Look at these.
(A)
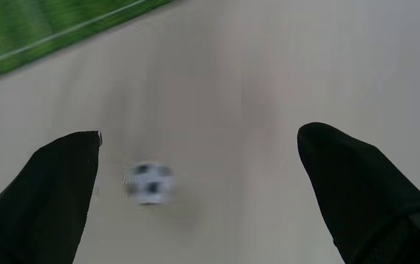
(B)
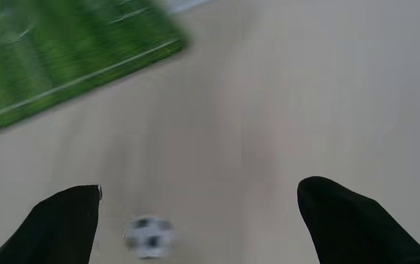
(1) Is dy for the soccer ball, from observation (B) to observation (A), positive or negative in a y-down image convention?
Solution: Negative.
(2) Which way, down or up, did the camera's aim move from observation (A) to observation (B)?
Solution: Up.
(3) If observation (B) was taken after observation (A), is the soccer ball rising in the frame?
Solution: No.
